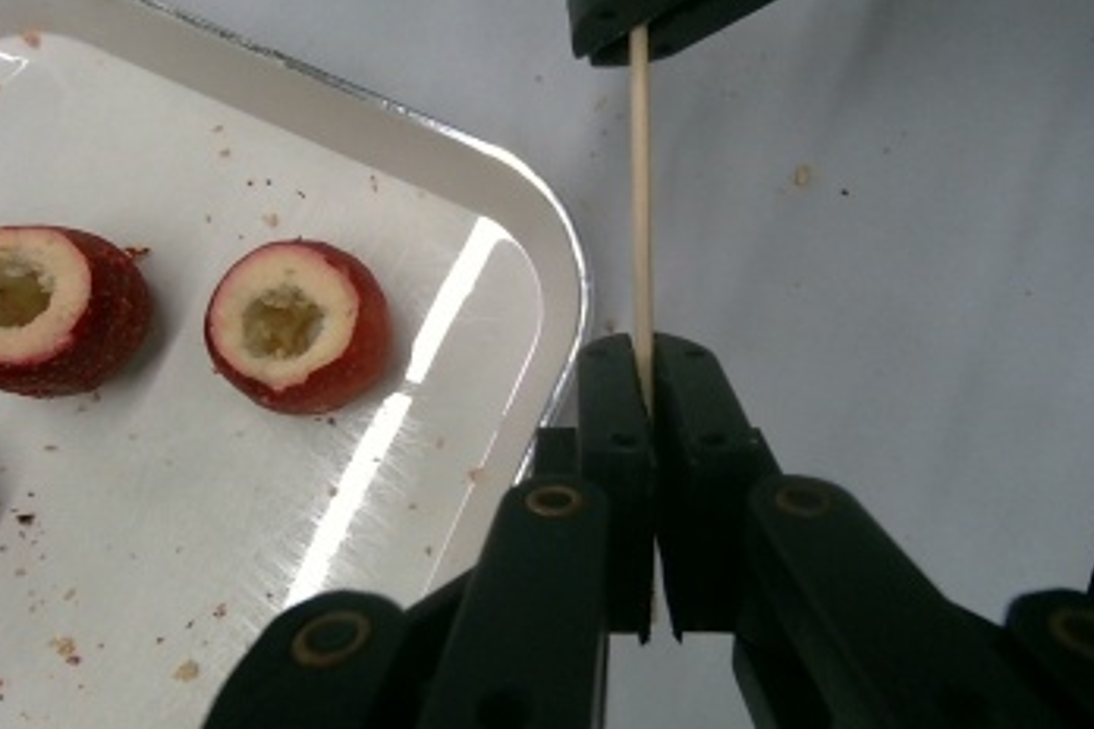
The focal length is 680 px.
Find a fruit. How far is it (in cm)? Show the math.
Position in the image: (297, 328)
Edge pixels: (236, 263), (363, 389)
Apparent size = √((363 - 236)² + (389 - 263)²) = 179 px
True size ≈ 3.0 cm
Distance from the camera = focal length × true size / apparent size = 680 × 3.0 / 179 = 11.4 cm
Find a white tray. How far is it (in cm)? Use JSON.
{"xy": [187, 507], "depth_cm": 12.8}
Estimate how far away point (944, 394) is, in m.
0.14
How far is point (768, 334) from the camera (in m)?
0.14
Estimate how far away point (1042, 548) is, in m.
0.14
